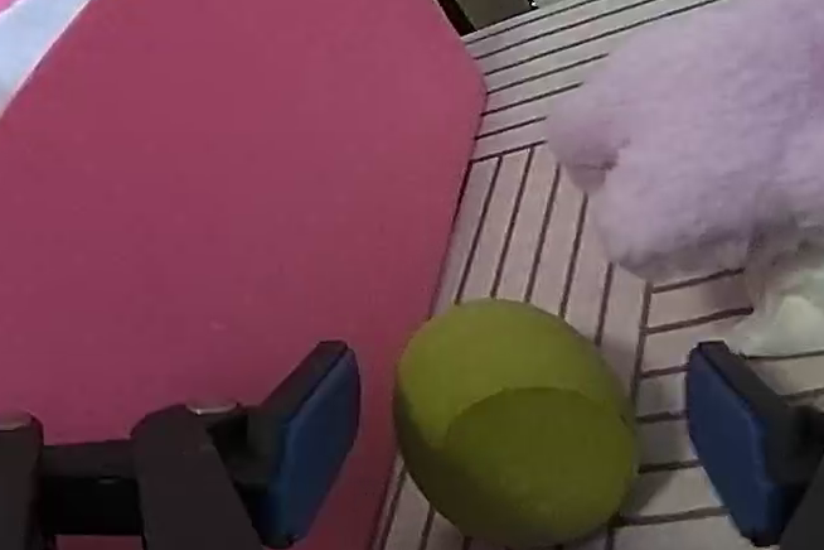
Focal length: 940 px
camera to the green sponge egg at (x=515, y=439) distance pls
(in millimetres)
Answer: 142 millimetres
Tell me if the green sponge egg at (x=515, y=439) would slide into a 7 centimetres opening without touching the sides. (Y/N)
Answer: Y
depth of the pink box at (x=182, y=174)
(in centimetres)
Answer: 16 centimetres
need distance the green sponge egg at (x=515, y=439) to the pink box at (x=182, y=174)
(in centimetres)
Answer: 7 centimetres
